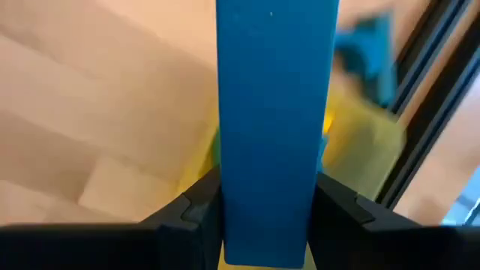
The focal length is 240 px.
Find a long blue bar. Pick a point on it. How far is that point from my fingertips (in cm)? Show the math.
Where the fingertips would meet: pixel (262, 174), depth: about 10.9 cm
Long blue bar: pixel (277, 119), depth: about 6.9 cm
Forward = object depth - fingertip depth = 6.9 - 10.9 = -4.0 cm
Right of the fingertips: about 0.0 cm
Down from the fingertips: about -2.2 cm
Total distance = sqrt(forward^2 + right^2 + down^2) = sqrt((-4.0)^2 + 0.0^2 + (-2.2)^2) = 4.6 cm
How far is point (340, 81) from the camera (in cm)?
21.8
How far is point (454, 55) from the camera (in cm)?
23.8
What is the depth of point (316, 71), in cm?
6.4
